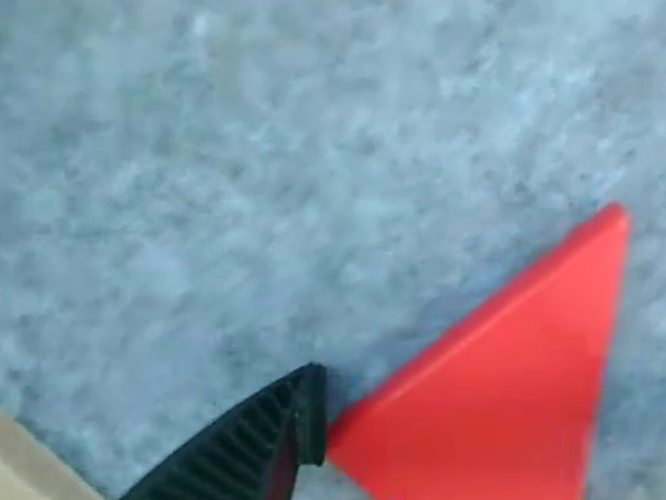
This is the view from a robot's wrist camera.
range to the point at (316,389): 11.0 centimeters
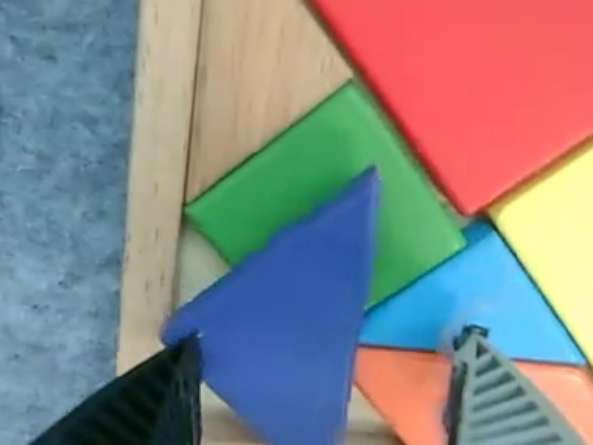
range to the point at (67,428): 9.6 centimeters
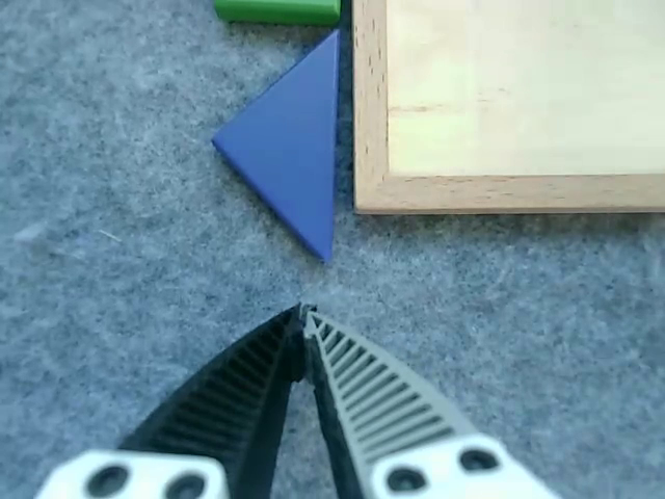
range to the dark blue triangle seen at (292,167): 12.7 centimeters
